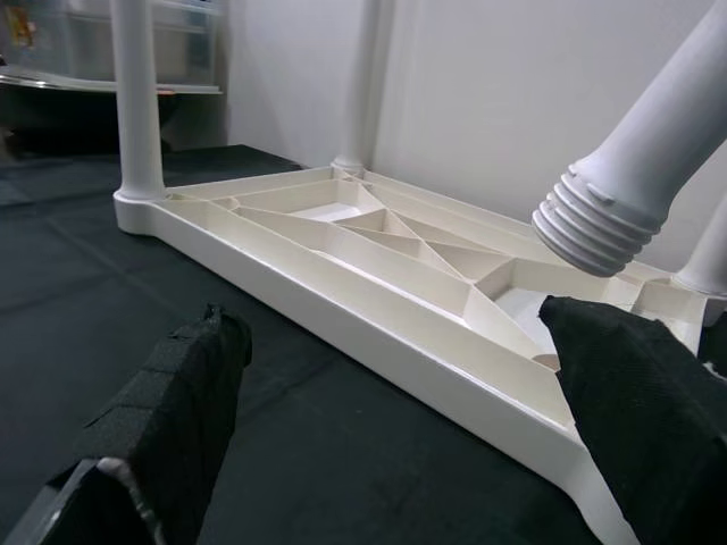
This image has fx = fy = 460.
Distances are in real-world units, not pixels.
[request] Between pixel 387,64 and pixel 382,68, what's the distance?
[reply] Just about 1.2 centimetres.
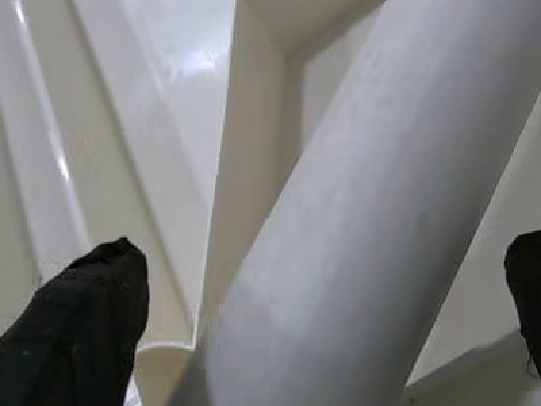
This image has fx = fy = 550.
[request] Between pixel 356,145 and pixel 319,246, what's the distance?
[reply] Just about 2.0 centimetres.
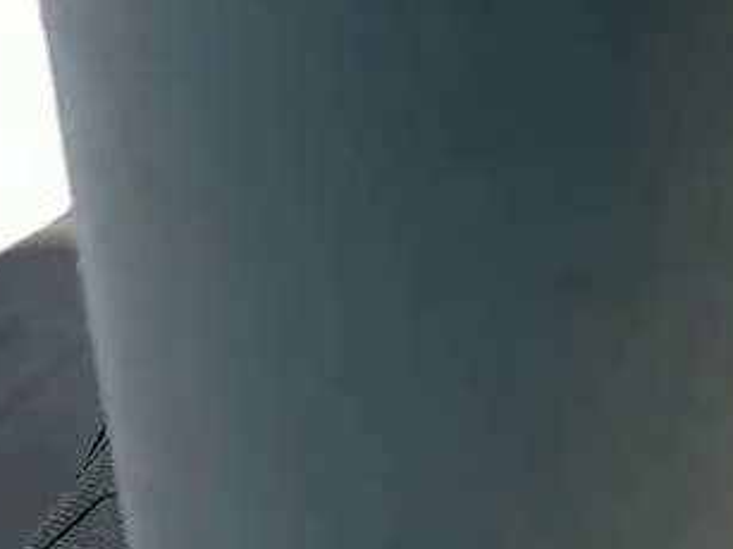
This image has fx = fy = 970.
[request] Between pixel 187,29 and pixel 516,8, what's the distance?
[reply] Just about 1.4 centimetres.
